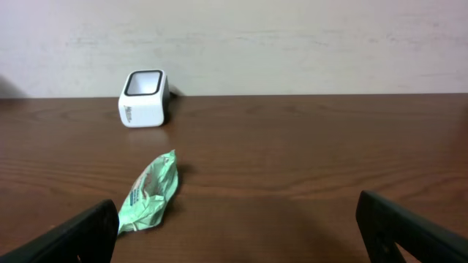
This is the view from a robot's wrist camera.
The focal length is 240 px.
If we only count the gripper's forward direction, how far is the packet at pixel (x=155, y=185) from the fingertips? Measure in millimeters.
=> Roughly 163 millimeters.
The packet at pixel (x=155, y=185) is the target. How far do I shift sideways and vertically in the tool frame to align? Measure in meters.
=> 0.095 meters left; 0.111 meters down.
